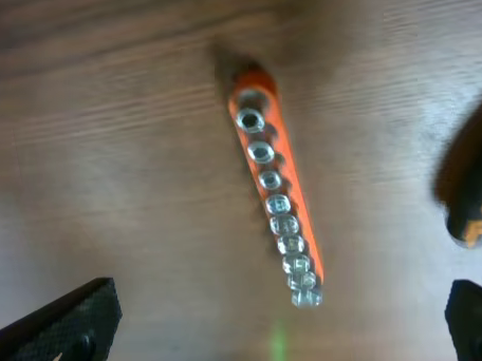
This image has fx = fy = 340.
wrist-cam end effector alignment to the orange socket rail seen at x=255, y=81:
0.3 in to the left, 2.0 in up
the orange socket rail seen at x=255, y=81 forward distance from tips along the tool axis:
1.7 in
